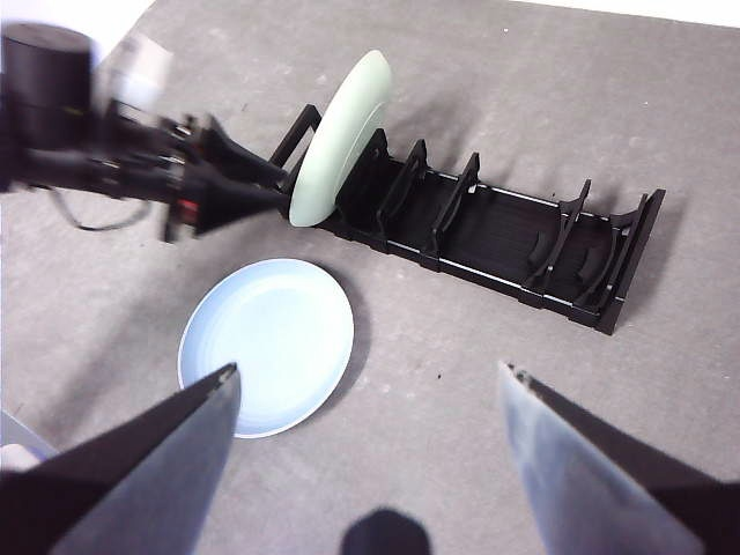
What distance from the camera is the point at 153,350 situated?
61.3cm

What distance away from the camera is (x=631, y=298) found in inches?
19.98

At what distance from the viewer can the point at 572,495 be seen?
97mm

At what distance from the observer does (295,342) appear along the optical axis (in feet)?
1.883

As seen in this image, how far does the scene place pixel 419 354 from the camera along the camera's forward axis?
1.755 ft

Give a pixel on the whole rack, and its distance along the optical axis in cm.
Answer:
[497,248], 56.0 cm

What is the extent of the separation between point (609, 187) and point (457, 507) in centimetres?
36.4

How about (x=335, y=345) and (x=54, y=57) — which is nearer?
(x=54, y=57)

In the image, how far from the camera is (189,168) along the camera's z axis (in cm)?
43.4

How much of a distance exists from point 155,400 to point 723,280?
23.46 inches

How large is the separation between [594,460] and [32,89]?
1.322 feet

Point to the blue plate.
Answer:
[268, 340]

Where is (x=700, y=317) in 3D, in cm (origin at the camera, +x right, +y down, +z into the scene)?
(29.7, 3.9, 48.5)

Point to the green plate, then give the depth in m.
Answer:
(341, 132), 0.462 m

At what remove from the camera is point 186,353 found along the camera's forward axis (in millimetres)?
572

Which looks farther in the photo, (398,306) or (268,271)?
(268,271)

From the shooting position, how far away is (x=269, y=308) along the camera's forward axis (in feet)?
1.971

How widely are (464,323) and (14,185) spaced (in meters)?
0.407

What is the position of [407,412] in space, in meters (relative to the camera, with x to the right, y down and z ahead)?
(0.028, 0.134, 0.512)

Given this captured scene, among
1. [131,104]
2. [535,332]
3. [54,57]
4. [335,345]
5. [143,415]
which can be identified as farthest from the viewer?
[335,345]
